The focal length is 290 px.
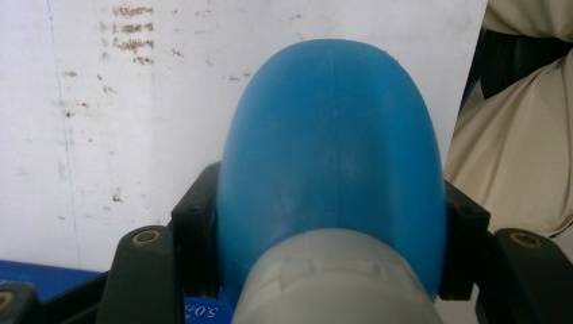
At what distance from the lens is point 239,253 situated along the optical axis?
0.245ft

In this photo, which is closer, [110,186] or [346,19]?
[346,19]

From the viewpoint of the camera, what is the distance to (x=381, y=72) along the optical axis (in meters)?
0.083

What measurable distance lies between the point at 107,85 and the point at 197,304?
7.50 inches

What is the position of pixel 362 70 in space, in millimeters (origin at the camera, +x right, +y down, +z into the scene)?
(22, -26, 82)

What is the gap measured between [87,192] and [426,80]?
28.3cm

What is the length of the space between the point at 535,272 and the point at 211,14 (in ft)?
0.707

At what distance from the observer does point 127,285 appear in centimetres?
5.8

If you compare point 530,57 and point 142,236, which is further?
point 530,57

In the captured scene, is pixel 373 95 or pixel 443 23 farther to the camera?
pixel 443 23

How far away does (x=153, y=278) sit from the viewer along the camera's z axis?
0.059 meters

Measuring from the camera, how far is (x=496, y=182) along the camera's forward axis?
1.084 ft

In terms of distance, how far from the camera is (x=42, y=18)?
21.2cm

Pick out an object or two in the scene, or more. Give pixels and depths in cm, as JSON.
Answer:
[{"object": "blue bottle", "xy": [331, 155], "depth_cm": 7.3}]

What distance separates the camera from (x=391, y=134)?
0.076 metres

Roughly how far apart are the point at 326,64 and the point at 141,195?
216mm

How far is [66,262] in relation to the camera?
0.269 metres

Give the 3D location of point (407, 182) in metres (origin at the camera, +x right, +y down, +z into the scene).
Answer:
(0.031, 0.005, 0.074)
